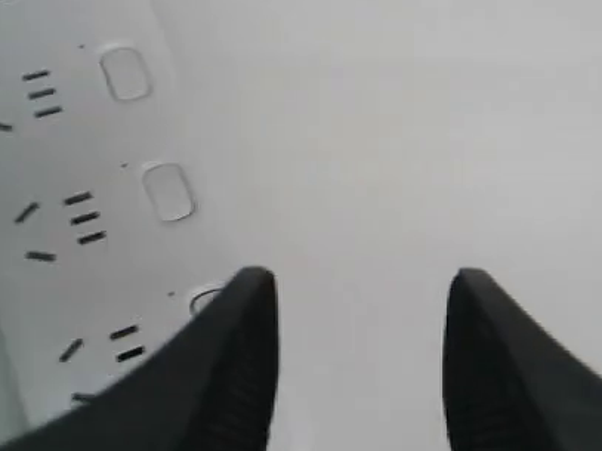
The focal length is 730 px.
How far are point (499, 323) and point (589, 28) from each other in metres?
0.249

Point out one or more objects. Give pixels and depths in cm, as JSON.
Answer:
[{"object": "strip", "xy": [15, 98], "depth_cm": 23.1}]

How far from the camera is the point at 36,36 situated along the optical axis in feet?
0.774

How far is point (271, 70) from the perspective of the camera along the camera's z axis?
0.273 metres

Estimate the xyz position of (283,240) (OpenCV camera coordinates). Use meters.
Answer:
(-0.006, 0.005, 0.260)

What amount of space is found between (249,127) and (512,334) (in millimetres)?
187

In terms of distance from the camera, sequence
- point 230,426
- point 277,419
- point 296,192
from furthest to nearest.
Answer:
1. point 296,192
2. point 277,419
3. point 230,426

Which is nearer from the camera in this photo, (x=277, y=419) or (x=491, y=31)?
(x=277, y=419)

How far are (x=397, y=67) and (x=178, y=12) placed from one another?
87 millimetres

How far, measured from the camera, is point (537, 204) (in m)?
0.280

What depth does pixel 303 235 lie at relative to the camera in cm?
26.1

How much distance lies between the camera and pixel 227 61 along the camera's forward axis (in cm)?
27.1

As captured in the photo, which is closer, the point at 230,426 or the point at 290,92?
the point at 230,426

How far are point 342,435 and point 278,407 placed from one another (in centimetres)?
16.1

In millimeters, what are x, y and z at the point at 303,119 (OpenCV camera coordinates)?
(1, -40, 271)

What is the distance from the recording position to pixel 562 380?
0.082 meters

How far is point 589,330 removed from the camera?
10.69 inches

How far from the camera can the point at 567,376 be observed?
0.272ft
